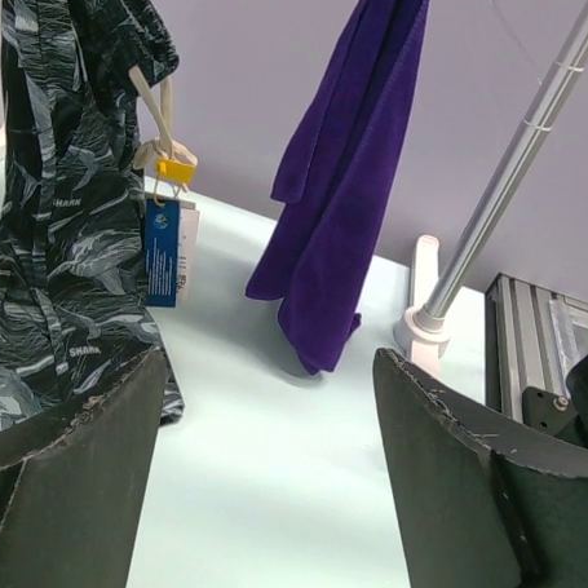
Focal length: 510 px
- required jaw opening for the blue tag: 0.034 m
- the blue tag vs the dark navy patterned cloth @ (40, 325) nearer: The dark navy patterned cloth
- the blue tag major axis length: 0.115 m
